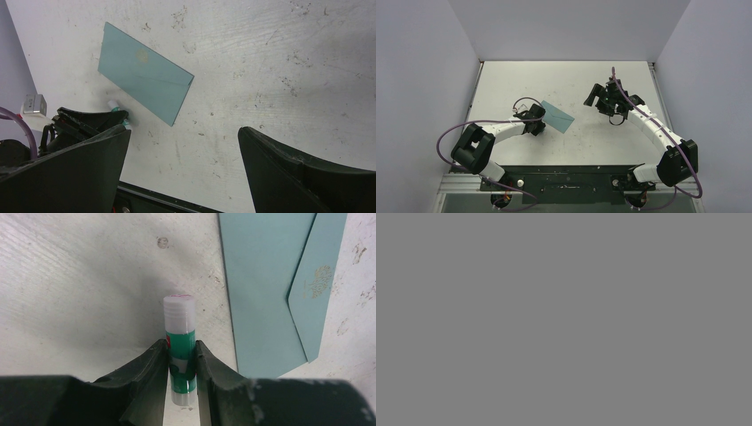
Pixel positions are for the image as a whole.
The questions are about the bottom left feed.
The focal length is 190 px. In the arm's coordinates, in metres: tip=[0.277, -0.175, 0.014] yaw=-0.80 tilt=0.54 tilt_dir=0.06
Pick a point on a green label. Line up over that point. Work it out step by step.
Green label: at (179, 342)
Going straight down, the gripper lands at: (180, 343)
Error right in the picture ~ -0.007 m
Error up in the picture ~ 0.017 m
Picture right, in the arm's axes = (cos(yaw), sin(yaw)) = (cos(-0.80), sin(-0.80)) = (0.697, -0.717)
Picture up, in the arm's axes = (-sin(yaw), cos(yaw)) = (0.717, 0.697)
Move = error right * picture right + error up * picture up = -0.007 * (0.697, -0.717) + 0.017 * (0.717, 0.697) = (0.007, 0.017) m
Goal = tip + move = (0.277, -0.175) + (0.007, 0.017) = (0.284, -0.158) m
Length of the move = sqrt(0.007**2 + 0.017**2) = 0.018 m
Already lined up (within 0.02 m)? 0.018 < 0.02, so yes
